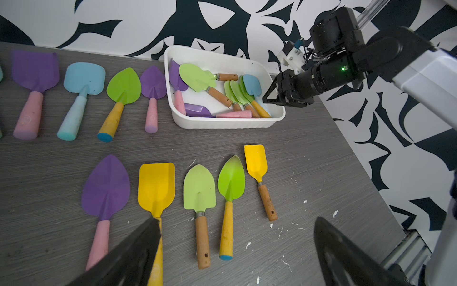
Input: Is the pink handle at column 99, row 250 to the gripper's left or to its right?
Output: Left
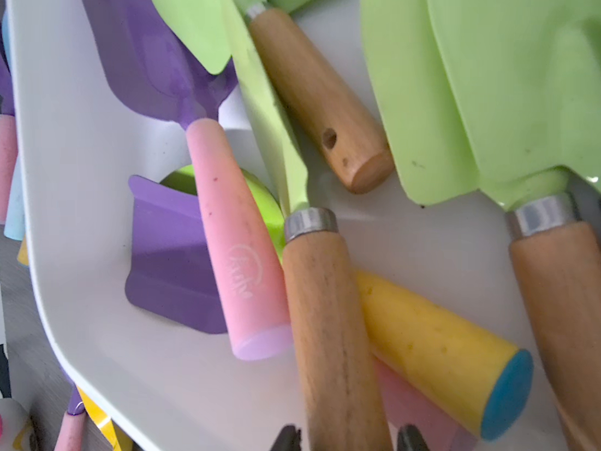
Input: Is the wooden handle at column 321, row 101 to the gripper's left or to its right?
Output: Left
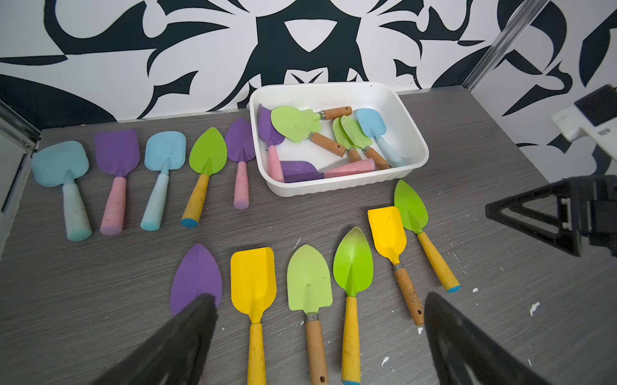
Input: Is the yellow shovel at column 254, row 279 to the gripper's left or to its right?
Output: Left
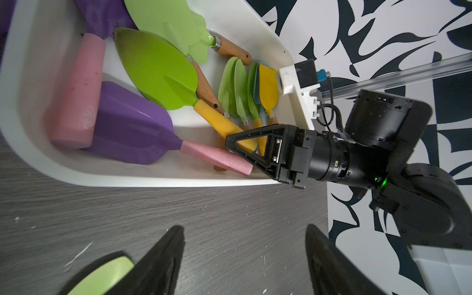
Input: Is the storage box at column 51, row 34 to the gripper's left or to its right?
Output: Left
